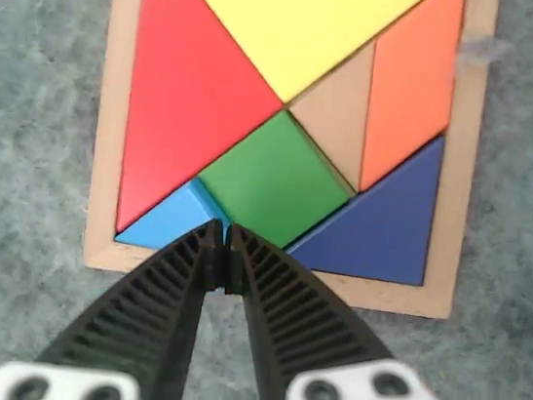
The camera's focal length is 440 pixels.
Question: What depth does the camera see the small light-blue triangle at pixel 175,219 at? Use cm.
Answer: 15.5 cm

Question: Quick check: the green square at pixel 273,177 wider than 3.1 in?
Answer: No

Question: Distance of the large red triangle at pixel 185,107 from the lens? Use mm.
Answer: 154 mm

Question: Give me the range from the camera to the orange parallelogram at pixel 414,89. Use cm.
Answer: 14.9 cm

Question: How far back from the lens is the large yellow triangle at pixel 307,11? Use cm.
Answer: 15.0 cm

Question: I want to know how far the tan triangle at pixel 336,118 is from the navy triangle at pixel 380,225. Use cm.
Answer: 4.0 cm

